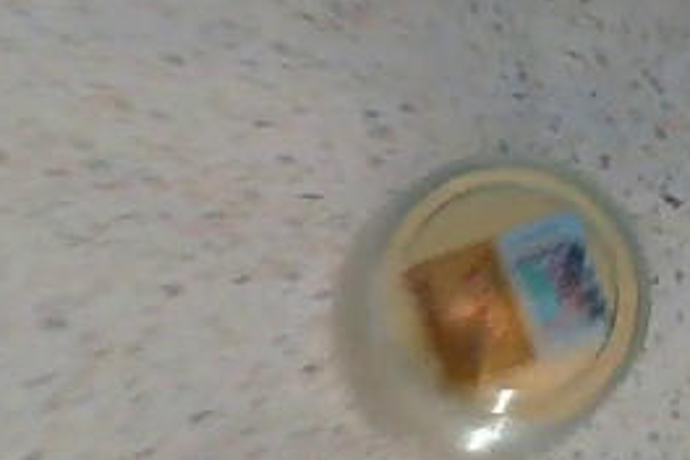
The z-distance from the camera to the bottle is 24 cm.
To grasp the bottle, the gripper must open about 7 cm.
